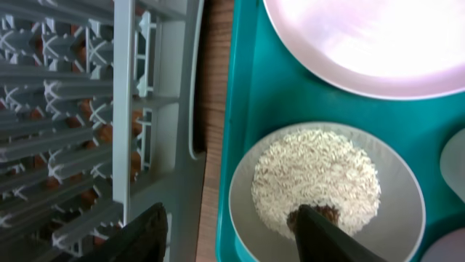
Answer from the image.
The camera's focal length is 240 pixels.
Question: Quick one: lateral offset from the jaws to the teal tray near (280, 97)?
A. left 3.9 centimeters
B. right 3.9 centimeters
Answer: B.

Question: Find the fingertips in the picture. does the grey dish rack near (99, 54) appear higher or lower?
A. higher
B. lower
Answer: A.

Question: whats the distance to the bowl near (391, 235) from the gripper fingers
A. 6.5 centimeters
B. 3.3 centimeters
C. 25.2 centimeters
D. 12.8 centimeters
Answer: D.

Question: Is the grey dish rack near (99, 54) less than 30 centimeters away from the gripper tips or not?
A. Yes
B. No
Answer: A.

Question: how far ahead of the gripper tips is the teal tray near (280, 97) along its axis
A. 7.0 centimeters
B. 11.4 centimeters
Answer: B.

